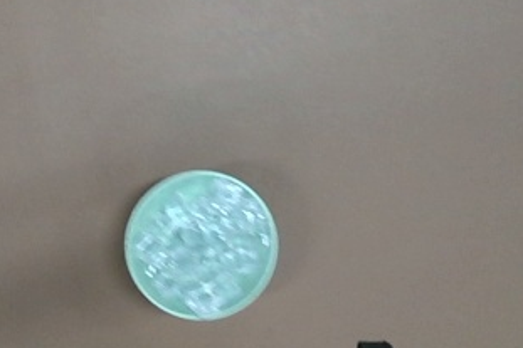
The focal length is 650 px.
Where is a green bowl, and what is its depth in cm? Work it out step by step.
Position in the image: (202, 242)
Edge pixels: (130, 222), (272, 269)
Apparent size = √((272 - 130)² + (269 - 222)²) = 150 px
Actual size ≈ 13.4 cm
Distance = focal length · actual size / apparent size = 650 · 13.4 / 150 = 58.1 cm
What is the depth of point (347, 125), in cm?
63.2
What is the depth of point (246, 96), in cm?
62.3
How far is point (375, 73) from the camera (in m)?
0.631
